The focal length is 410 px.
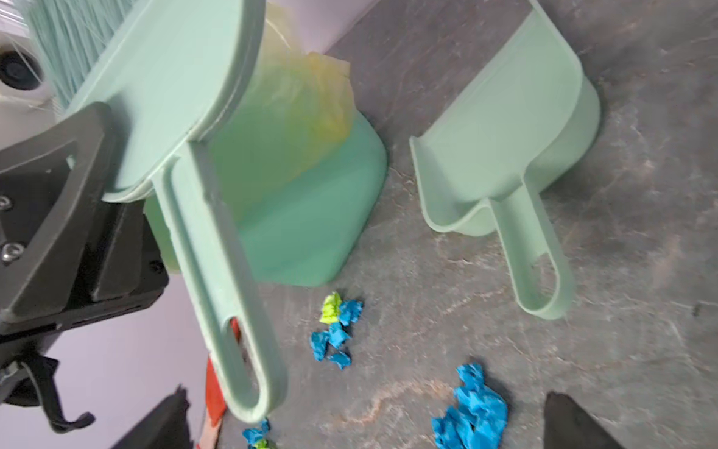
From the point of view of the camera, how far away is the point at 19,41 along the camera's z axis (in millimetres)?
199

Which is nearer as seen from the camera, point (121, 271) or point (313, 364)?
point (121, 271)

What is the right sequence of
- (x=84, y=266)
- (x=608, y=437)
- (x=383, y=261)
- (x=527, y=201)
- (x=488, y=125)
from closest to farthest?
1. (x=608, y=437)
2. (x=84, y=266)
3. (x=527, y=201)
4. (x=488, y=125)
5. (x=383, y=261)

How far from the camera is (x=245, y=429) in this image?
0.580 m

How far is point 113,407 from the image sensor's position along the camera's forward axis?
736 millimetres

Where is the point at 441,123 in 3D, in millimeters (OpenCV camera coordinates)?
(73, -84, 352)

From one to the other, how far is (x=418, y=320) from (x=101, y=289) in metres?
0.223

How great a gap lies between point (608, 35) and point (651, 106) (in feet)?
0.185

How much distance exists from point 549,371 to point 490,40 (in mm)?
235

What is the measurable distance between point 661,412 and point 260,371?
7.08 inches

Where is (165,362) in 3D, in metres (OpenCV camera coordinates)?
(-0.348, 0.230, 0.773)

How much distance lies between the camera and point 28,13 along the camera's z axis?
0.574 ft

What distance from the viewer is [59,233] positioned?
0.153 meters

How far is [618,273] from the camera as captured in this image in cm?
21.1

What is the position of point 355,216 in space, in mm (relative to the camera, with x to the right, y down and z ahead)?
(-2, -9, 415)

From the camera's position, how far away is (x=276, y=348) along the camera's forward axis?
0.398 ft

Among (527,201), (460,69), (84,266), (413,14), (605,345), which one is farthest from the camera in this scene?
(413,14)

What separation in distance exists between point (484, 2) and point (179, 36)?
0.974 feet

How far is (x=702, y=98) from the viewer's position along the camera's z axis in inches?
7.54

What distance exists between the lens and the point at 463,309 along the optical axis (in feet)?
0.967

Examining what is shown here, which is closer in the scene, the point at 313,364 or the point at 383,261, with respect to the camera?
the point at 383,261

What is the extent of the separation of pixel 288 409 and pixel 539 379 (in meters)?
0.326

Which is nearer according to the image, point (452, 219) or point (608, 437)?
point (608, 437)
